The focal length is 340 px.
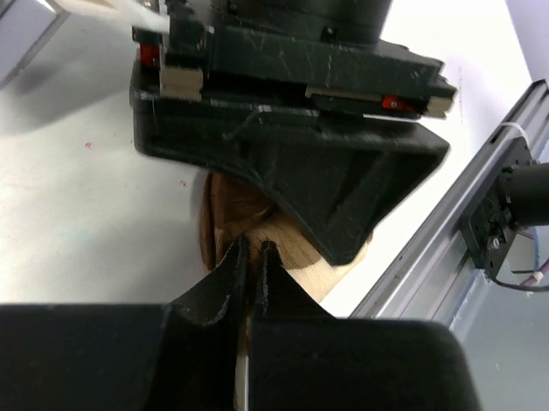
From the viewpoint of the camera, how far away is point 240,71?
0.277 ft

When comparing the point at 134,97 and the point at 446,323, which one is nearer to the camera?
the point at 134,97

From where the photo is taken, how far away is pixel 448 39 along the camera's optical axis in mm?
353

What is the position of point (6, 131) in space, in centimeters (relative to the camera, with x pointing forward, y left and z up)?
(12.5, 10.0, 2.8)

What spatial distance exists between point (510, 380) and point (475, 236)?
15.2cm

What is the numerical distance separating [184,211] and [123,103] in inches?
2.18

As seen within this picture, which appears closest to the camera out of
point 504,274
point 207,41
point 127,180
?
point 207,41

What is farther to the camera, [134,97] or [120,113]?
[120,113]

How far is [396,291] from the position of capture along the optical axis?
24.6cm

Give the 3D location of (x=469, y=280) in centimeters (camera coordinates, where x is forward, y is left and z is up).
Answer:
(30.9, -17.6, -6.8)

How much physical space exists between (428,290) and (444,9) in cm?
29.2

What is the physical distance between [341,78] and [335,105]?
0.51 inches

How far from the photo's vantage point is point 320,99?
101 millimetres

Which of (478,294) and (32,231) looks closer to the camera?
(32,231)

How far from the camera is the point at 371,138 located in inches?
4.12

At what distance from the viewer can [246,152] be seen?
4.07 inches

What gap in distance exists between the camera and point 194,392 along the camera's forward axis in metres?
0.048

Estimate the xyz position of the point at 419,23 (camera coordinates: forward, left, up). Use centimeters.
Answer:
(32.1, -13.6, 17.1)

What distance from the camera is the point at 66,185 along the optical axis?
13.4cm

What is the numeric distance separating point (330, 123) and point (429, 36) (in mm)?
296

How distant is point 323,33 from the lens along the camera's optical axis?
0.093 m

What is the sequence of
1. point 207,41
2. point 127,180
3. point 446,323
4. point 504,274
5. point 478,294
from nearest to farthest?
point 207,41
point 127,180
point 446,323
point 478,294
point 504,274

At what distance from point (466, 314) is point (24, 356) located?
0.336 m
